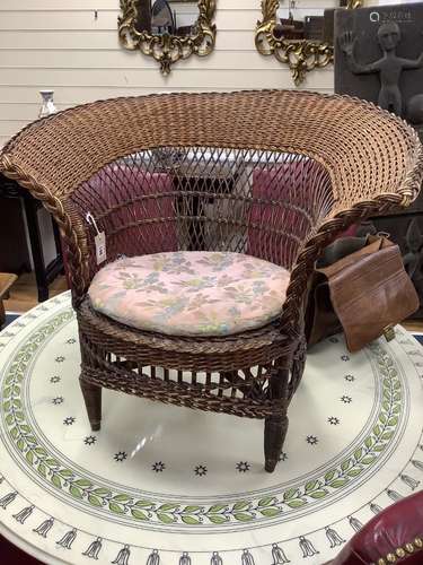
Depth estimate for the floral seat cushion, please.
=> 1.71 meters.
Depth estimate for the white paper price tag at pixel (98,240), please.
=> 1.83 meters.
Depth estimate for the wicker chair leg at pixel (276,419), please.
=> 1.63 meters.
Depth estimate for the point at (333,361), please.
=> 2.08 meters.
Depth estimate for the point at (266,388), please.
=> 1.63 meters.
